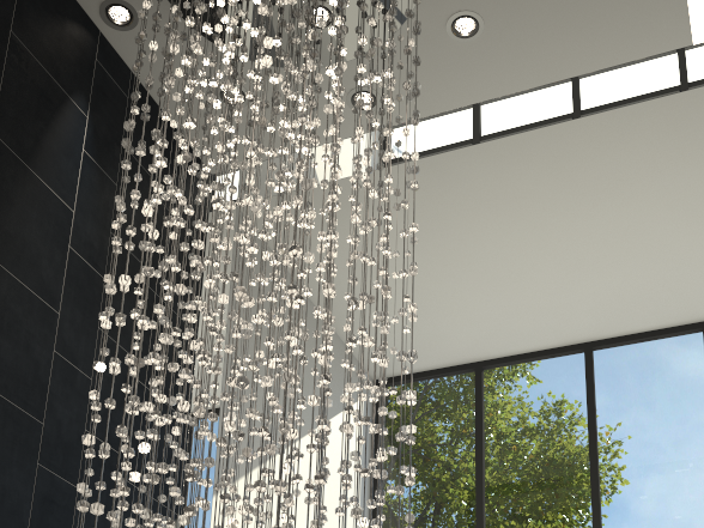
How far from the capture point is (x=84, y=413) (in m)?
4.85

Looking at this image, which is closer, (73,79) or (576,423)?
(73,79)

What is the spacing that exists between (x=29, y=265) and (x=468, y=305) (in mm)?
3696

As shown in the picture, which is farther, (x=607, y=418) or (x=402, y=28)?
(x=607, y=418)

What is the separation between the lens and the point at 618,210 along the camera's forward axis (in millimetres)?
6787

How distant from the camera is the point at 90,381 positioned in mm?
4961

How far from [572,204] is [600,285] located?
35.8 inches

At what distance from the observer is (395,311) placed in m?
7.79

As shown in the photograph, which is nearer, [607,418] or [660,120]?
[660,120]

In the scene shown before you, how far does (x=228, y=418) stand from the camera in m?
4.33

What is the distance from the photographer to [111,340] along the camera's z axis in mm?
5219

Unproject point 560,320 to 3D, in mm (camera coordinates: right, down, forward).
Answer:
(1541, 403, 7792)

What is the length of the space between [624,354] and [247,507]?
16.3ft

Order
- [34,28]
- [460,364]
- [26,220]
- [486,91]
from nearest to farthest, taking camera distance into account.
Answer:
[26,220], [34,28], [486,91], [460,364]

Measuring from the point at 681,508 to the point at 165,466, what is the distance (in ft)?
15.4

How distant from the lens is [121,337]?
209 inches

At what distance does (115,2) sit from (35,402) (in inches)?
85.1

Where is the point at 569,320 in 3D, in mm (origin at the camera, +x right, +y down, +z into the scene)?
(1602, 403, 7788)

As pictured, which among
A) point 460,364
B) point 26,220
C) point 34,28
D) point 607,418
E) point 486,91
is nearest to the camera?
point 26,220

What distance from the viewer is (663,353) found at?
25.4ft

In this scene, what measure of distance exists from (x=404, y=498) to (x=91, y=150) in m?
3.72

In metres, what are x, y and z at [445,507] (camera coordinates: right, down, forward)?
(0.71, 1.79, 7.71)

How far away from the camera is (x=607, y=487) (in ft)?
23.9
